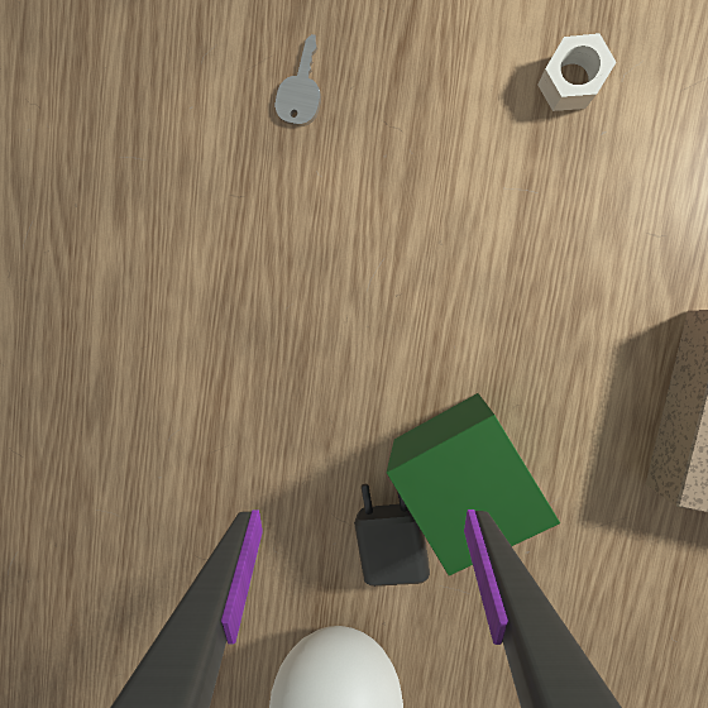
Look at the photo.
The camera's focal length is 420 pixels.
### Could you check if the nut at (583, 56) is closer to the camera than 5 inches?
no

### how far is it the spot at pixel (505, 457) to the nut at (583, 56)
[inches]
7 inches

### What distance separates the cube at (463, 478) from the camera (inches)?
7 inches

